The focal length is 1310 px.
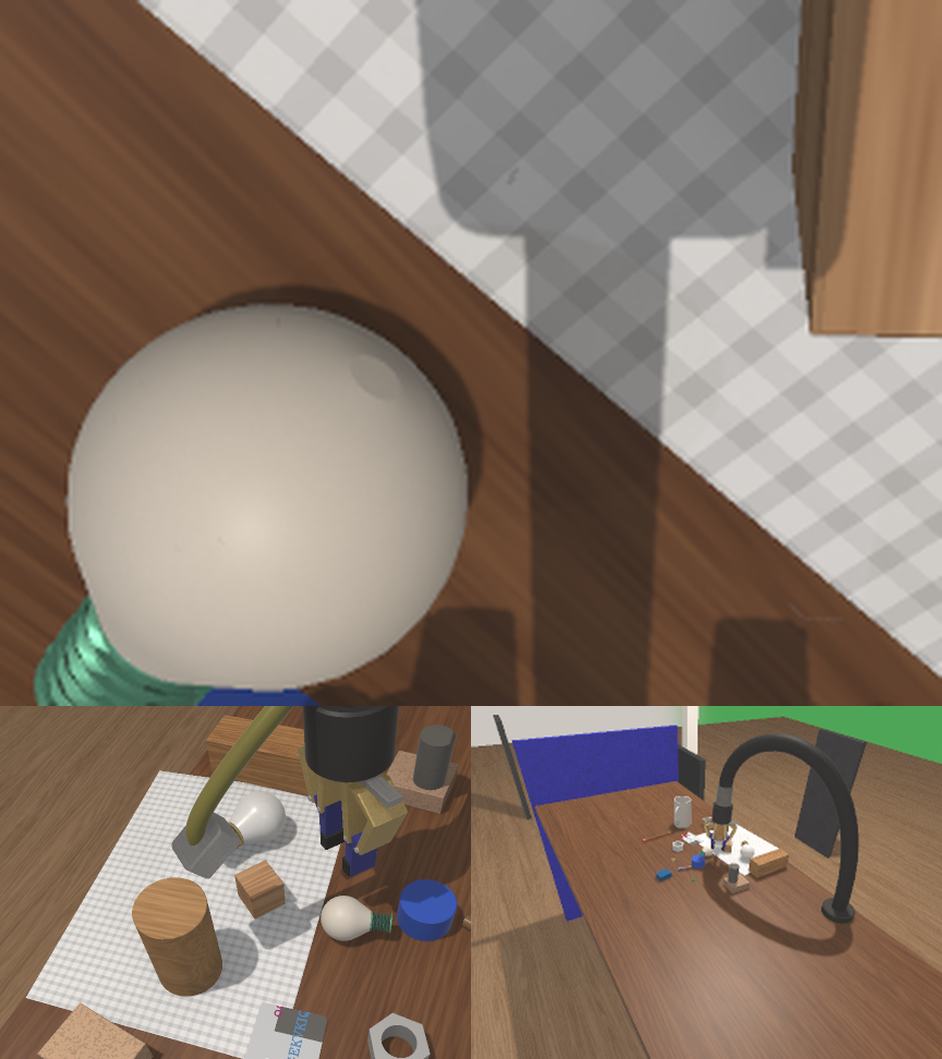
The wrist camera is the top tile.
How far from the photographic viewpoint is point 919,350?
0.439 ft

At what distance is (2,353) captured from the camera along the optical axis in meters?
0.153

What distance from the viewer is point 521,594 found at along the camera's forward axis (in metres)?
0.163

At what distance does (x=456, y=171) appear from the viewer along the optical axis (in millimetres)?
131

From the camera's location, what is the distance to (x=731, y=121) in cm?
12.4

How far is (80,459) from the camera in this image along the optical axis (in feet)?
0.408

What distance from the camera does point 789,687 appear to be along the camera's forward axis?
16.5 cm
